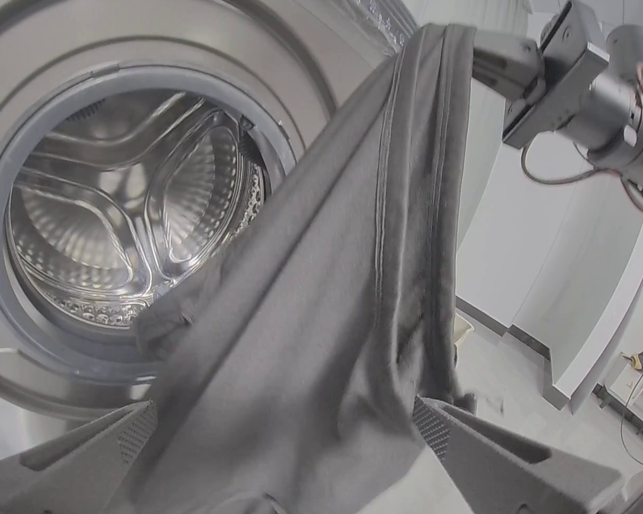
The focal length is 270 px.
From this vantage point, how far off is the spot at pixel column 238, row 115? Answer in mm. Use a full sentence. The z-distance from the camera to the spot at pixel column 238, row 115 is 222 millimeters.
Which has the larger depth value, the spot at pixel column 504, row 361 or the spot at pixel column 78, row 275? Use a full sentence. Given the spot at pixel column 504, row 361 and the spot at pixel column 78, row 275, the farther one from the lens is the spot at pixel column 504, row 361.
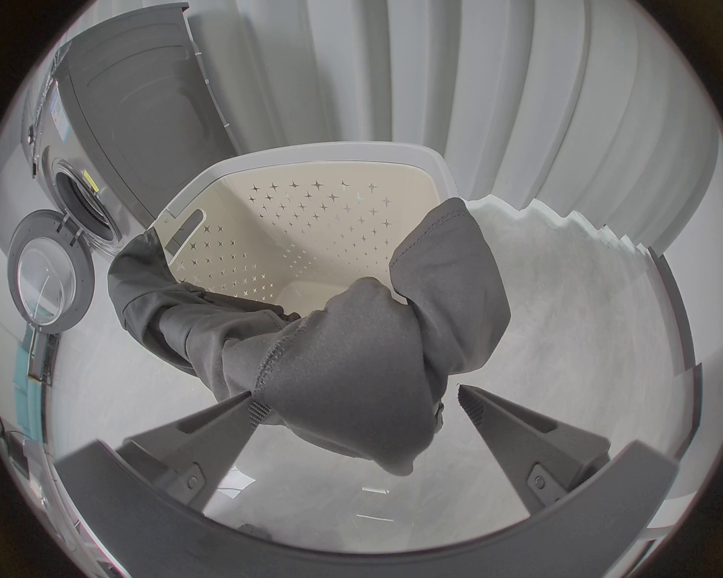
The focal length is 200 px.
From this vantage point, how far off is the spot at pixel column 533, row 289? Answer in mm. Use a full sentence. The z-distance from the camera to the spot at pixel column 533, row 289 is 451 millimeters.
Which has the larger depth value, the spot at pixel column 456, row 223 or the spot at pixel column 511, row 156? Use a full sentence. Given the spot at pixel column 456, row 223 and the spot at pixel column 511, row 156, the farther one from the lens is the spot at pixel column 511, row 156.
